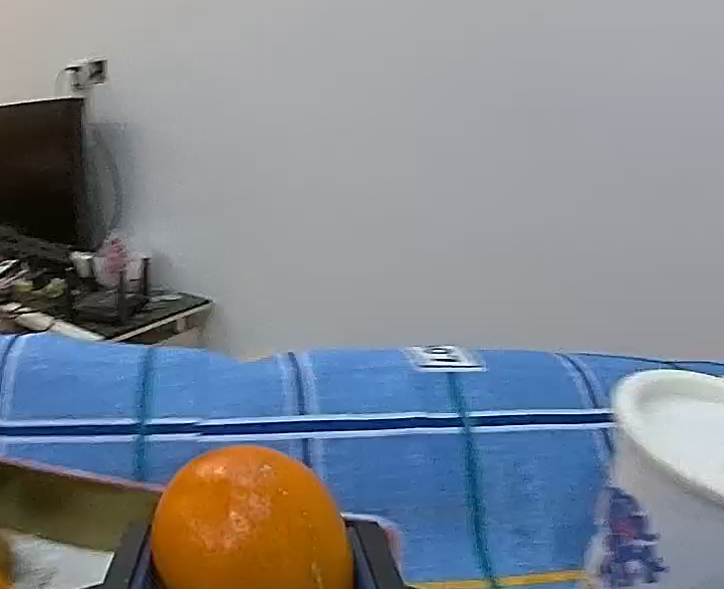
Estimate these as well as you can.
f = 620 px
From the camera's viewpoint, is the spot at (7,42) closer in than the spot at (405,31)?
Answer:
nope
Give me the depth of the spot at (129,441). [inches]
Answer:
The spot at (129,441) sits about 10.4 inches away.
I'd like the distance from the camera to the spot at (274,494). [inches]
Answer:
Roughly 3.9 inches.
